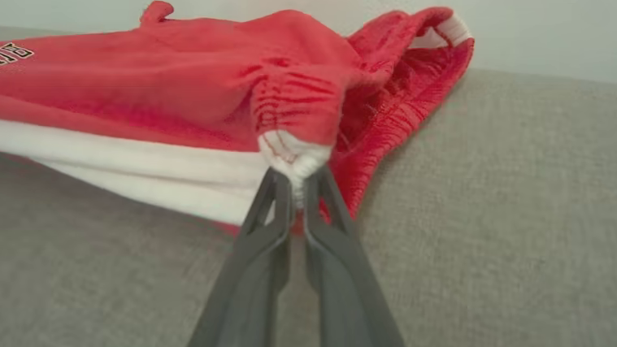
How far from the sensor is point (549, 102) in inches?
8.09

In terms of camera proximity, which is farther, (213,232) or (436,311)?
(213,232)

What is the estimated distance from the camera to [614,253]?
0.125 meters

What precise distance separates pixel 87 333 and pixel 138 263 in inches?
1.03

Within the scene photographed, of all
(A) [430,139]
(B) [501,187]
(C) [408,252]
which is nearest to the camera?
(C) [408,252]

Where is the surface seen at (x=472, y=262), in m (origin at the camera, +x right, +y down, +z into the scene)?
(0.053, 0.028, 0.126)

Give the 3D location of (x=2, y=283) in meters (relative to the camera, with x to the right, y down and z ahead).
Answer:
(-0.105, 0.038, 0.135)

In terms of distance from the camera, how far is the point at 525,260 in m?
0.125

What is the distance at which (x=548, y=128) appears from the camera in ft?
0.603

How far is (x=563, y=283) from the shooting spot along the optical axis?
11.8 cm

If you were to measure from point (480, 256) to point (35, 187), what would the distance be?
0.599 feet

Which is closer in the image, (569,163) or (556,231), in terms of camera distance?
(556,231)

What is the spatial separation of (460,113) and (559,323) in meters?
0.117

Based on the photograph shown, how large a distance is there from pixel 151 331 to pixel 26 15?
706mm

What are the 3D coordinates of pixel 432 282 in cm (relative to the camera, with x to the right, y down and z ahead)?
(3.8, 3.3, 12.2)

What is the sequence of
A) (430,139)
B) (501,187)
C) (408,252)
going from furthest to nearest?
(430,139)
(501,187)
(408,252)

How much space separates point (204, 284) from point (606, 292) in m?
0.122

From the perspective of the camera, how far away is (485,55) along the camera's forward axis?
15.11 inches

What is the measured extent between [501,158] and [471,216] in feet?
0.133

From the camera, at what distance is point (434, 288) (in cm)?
12.0

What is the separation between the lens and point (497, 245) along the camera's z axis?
0.131 m

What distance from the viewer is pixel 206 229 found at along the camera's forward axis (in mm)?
149
